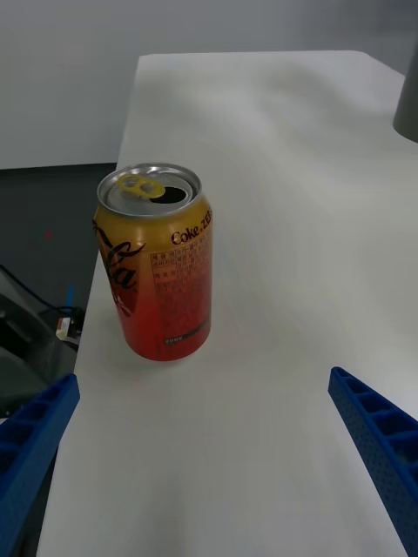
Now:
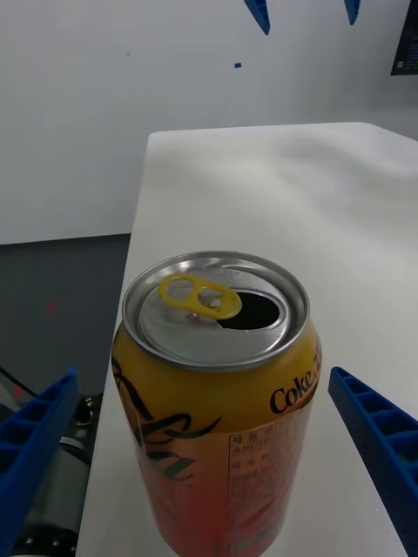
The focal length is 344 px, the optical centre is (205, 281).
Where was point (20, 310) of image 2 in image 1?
[19, 235]
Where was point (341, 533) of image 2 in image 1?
[240, 348]
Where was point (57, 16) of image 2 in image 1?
out of view
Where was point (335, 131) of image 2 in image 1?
[327, 60]
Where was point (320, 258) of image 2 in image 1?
[274, 183]
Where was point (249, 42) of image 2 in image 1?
out of view
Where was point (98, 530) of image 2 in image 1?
[91, 343]
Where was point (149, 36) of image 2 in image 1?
out of view
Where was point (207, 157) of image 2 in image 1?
[194, 85]
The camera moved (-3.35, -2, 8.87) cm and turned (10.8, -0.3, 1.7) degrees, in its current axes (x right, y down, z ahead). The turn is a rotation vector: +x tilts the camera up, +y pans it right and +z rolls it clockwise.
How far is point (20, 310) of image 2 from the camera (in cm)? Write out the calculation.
In image 1: (19, 235)
Lens distortion: small
Corrected for the turn = (19, 235) rotated by (-10.8, 0.3, -1.7) degrees = (22, 306)
Parallax in y = 306 - 310 = -4 px, too small to triangulate
Depth by eye ≈ 175.6 cm
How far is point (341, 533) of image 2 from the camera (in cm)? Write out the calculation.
In image 1: (240, 348)
Lens distortion: too large to triangulate
Depth by eye ≈ 15.9 cm
